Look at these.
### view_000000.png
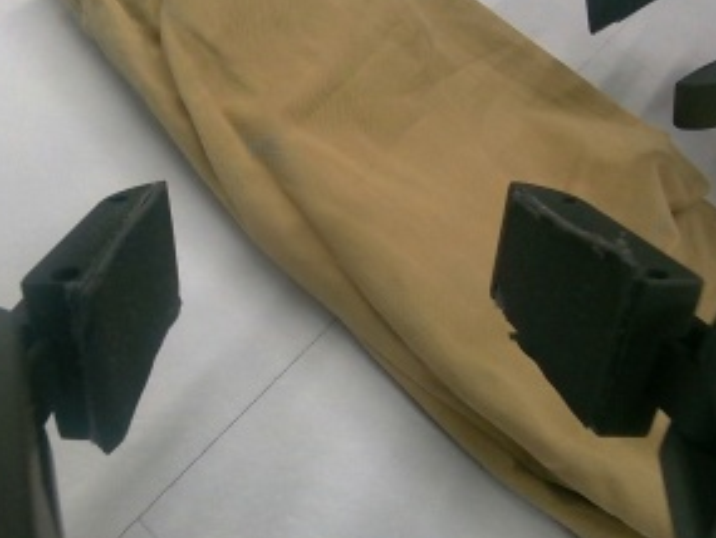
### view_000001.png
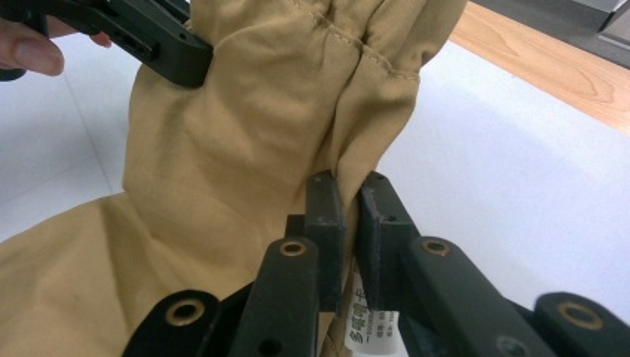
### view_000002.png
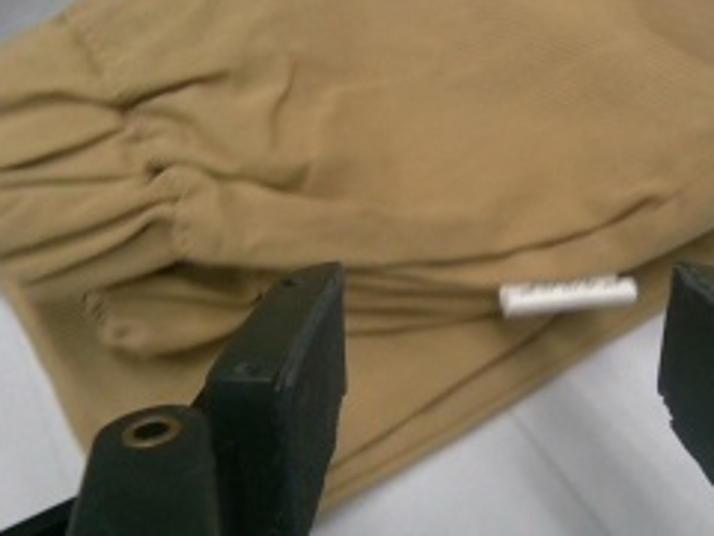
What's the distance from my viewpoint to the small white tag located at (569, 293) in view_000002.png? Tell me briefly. Approximately 140 millimetres.
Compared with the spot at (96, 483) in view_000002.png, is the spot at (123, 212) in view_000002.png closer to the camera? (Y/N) N
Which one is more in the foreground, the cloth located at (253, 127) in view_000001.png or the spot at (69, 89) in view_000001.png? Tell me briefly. the cloth located at (253, 127) in view_000001.png
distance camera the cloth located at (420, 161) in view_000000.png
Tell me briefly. Roughly 195 millimetres.
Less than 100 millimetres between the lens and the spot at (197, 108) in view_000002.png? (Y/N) N
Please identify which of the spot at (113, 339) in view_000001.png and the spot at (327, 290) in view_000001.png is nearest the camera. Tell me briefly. It's the spot at (327, 290) in view_000001.png.
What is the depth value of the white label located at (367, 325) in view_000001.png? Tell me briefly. The depth is 89 millimetres.
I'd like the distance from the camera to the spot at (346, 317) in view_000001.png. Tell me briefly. Somewhere near 91 millimetres.
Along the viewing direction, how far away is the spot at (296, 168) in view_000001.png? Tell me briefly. 104 millimetres from the camera.
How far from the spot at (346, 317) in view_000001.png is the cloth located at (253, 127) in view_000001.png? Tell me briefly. My estimate is 65 millimetres.
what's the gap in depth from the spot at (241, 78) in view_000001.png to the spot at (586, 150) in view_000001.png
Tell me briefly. Around 115 millimetres, I think.
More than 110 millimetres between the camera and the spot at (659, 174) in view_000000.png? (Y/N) Y
